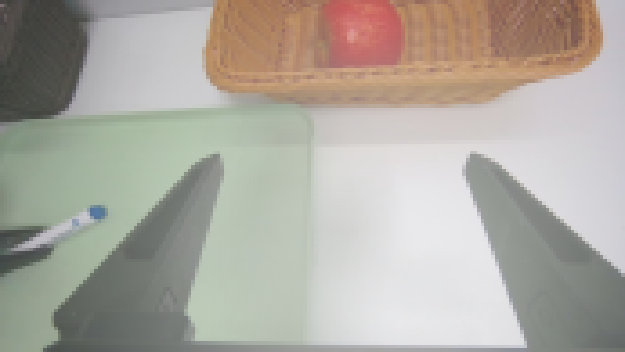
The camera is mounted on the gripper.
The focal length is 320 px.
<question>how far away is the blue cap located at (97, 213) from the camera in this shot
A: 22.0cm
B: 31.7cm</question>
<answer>B</answer>
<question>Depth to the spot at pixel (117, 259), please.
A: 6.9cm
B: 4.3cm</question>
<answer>A</answer>
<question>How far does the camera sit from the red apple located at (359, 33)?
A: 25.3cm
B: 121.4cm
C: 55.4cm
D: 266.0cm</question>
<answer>A</answer>
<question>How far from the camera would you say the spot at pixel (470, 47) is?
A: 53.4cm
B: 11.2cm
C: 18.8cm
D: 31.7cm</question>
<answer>D</answer>
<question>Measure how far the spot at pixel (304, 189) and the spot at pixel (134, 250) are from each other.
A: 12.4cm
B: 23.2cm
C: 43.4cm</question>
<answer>B</answer>
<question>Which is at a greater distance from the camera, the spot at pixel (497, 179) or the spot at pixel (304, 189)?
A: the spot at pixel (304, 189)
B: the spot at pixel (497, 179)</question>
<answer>A</answer>
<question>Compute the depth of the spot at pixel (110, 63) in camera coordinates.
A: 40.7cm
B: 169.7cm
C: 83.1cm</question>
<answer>A</answer>
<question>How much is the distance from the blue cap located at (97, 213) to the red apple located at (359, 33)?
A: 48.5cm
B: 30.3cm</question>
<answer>B</answer>
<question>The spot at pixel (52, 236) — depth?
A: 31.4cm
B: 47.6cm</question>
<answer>A</answer>
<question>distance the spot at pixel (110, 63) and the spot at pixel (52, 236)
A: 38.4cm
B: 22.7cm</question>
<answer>B</answer>
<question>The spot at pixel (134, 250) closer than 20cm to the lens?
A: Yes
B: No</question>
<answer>A</answer>
